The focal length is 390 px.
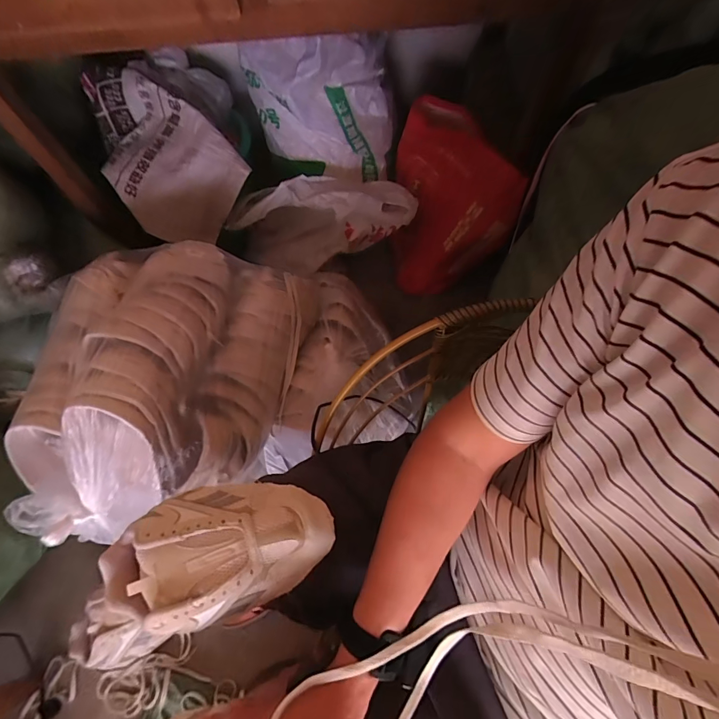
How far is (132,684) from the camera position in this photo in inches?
30.53

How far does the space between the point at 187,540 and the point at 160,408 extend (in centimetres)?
24.0

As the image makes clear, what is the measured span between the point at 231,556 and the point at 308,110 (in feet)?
3.068

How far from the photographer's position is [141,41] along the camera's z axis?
59.3cm

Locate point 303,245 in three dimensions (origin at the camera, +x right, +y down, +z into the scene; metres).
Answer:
(-0.154, -0.314, 1.072)

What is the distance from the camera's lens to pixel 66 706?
769 mm

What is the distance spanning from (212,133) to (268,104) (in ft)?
0.526

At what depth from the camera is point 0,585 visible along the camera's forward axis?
2.353ft

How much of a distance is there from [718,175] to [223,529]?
1.541 feet

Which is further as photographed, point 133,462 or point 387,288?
point 387,288

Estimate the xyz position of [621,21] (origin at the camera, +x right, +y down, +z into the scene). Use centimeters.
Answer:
(41.0, -52.8, 60.8)

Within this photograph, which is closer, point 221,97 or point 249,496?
point 249,496

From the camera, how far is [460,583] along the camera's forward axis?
1.385ft

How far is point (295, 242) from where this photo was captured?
1082 millimetres

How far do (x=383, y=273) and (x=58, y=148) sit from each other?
0.752m

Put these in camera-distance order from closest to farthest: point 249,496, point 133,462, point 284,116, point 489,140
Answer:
point 249,496 → point 133,462 → point 489,140 → point 284,116

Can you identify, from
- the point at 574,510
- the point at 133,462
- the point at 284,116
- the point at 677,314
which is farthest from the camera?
the point at 284,116

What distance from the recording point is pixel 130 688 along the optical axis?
2.538 feet

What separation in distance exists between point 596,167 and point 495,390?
0.322 metres

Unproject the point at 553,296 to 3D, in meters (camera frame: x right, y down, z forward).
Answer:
(0.140, -0.045, 0.280)

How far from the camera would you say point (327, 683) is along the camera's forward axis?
1.114 ft

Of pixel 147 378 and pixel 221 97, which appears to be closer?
pixel 147 378

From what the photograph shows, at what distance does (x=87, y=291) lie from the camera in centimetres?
69.5
